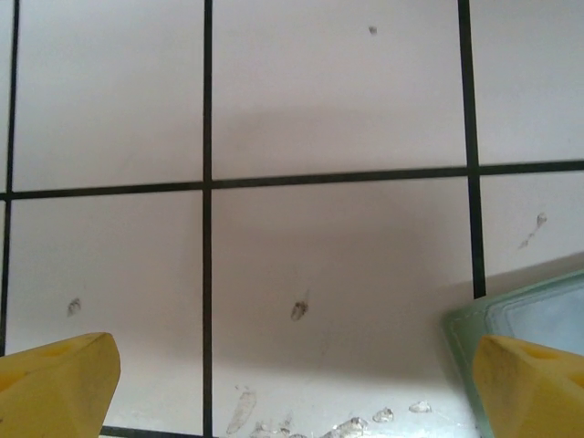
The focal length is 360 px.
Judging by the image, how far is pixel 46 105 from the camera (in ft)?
0.543

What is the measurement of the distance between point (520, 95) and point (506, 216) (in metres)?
0.043

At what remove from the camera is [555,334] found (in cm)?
11.6

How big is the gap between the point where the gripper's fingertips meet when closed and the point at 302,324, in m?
0.041

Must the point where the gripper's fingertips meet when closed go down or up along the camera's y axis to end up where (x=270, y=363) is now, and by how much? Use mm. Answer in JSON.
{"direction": "down", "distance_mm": 20}

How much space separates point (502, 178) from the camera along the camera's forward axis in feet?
0.404

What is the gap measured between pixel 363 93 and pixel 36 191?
15.1 cm

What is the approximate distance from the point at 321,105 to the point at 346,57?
20mm

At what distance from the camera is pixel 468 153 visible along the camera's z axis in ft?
0.414

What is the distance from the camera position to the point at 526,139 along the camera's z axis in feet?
0.402

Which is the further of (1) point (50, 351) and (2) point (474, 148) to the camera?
(2) point (474, 148)

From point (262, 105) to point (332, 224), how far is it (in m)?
0.055

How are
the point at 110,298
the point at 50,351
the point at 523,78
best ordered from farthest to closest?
the point at 110,298 → the point at 523,78 → the point at 50,351

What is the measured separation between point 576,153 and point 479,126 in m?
0.031

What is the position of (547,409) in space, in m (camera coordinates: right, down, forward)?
(0.050, 0.037, 0.070)

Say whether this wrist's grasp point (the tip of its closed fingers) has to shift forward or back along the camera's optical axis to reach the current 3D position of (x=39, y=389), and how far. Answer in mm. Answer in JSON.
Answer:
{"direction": "back", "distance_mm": 28}

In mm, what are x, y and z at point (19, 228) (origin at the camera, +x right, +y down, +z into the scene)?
(-124, 3, 164)

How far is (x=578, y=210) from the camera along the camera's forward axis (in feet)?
0.386

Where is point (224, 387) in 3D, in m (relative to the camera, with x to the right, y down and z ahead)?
(-0.025, 0.064, 0.139)

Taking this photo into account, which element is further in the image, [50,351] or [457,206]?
[457,206]

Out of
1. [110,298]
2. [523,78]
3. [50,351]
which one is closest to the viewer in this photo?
[50,351]

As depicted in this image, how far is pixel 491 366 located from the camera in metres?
0.087

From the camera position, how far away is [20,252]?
163mm

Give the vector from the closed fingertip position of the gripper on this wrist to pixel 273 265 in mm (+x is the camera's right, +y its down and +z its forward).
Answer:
(-8, -17, 44)

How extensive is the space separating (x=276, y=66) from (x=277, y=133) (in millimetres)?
28

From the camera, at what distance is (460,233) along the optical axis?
0.410ft
